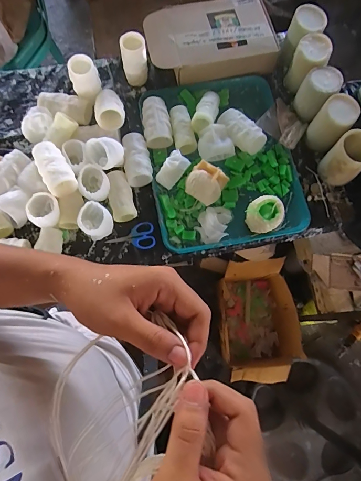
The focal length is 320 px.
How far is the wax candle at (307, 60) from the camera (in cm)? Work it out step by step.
Opposite edges: (321, 33), (294, 94)
True size ≈ 16.9 cm
Size in pixels = √((321 - 294)² + (94 - 33)²) = 67 px
Depth = focal length · true size / size in pixels = 320 · 16.9 / 67 = 80.7 cm
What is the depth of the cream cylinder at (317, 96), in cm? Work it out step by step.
Opposite edges: (338, 69), (296, 113)
True size ≈ 14.9 cm
Size in pixels = √((338 - 296)² + (113 - 69)²) = 61 px
Depth = focal length · true size / size in pixels = 320 · 14.9 / 61 = 78.2 cm
